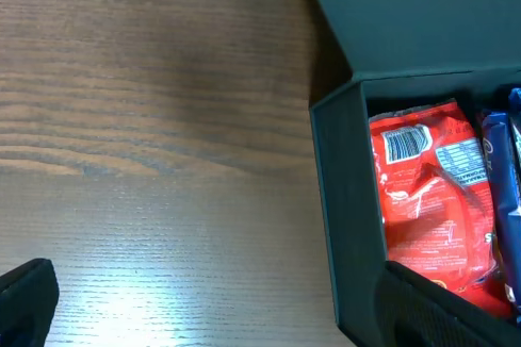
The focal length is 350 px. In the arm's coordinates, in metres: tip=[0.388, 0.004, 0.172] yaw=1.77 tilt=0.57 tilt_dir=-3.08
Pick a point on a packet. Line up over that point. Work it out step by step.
Packet: pixel (511, 219)
Going straight down, the gripper lands at: (191, 224)
Error right in the picture ≈ 0.204 m
Error up in the picture ≈ 0.009 m
Picture right, in the arm's axes = (cos(yaw), sin(yaw)) = (cos(1.77), sin(1.77)) = (-0.198, 0.980)
Picture up, in the arm's axes = (-sin(yaw), cos(yaw)) = (-0.980, -0.198)
Move = error right × picture right + error up × picture up = 0.204 × (-0.198, 0.980) + 0.009 × (-0.980, -0.198) = (-0.049, 0.198) m
New position = tip + move = (0.388, 0.004) + (-0.049, 0.198) = (0.339, 0.202) m
Length of the move = √((-0.049)² + 0.198²) = 0.204 m
Already lined up (within 0.02 m)? 0.204 ≥ 0.02, so no
